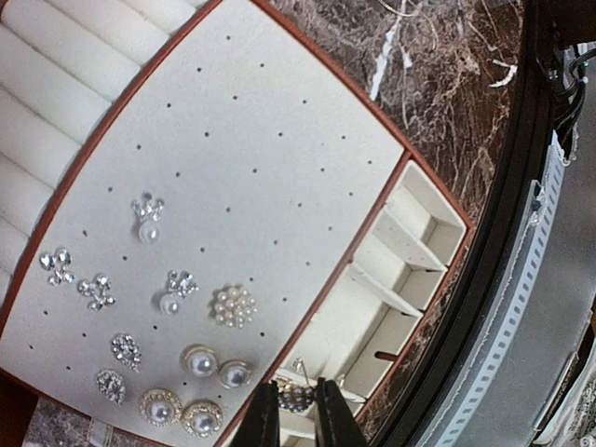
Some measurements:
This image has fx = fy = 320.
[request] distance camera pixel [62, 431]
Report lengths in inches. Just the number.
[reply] 3.8
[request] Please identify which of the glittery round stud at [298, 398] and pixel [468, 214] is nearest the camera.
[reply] glittery round stud at [298, 398]
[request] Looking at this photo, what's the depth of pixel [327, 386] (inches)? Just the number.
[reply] 3.3
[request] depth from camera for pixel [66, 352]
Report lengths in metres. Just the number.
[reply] 0.078
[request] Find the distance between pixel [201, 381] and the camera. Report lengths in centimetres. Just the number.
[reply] 9.8
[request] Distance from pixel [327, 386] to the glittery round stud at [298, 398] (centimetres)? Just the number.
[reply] 1.0
